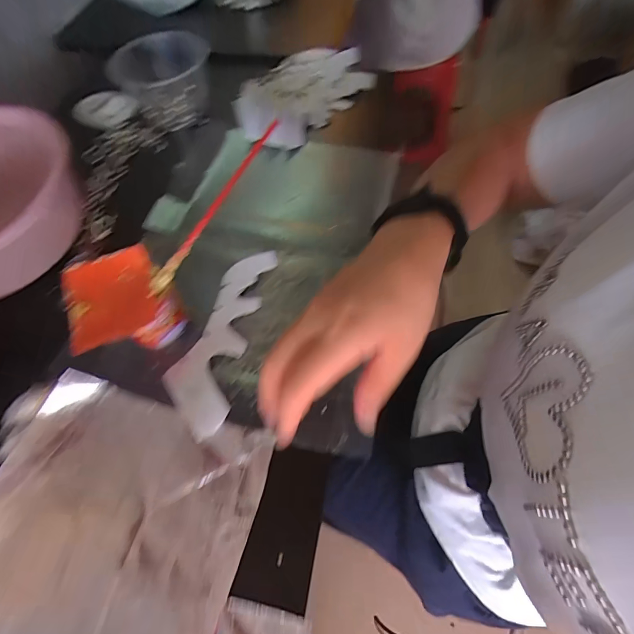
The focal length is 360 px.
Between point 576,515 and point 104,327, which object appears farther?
point 104,327

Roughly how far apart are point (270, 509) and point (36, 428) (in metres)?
0.243

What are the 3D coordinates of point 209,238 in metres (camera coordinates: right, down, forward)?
(-0.144, -0.106, 0.477)

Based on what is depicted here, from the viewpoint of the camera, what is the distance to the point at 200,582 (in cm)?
30.6

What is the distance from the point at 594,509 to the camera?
16.7cm

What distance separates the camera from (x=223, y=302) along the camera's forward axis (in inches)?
16.85

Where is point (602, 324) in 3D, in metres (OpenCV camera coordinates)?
(0.154, 0.004, 0.192)

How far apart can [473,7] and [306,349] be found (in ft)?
4.922

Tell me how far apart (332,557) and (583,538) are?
0.937 meters

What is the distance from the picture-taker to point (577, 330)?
20.0cm

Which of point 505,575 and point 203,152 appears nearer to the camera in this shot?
point 505,575

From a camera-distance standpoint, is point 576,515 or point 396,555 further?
point 396,555

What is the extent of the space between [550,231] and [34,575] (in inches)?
50.81

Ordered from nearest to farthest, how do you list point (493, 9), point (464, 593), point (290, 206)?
1. point (464, 593)
2. point (290, 206)
3. point (493, 9)

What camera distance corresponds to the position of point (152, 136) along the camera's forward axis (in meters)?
0.573

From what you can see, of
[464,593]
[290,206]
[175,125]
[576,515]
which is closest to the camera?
[576,515]

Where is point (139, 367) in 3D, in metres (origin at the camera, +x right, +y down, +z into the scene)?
(-0.195, 0.055, 0.390)

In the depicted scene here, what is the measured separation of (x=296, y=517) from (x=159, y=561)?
0.129m

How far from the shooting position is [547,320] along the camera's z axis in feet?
0.717

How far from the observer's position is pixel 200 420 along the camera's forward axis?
1.154 ft

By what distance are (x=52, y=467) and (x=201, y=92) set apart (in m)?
0.573

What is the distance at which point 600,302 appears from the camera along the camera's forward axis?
0.196 meters

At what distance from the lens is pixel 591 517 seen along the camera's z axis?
0.550 ft
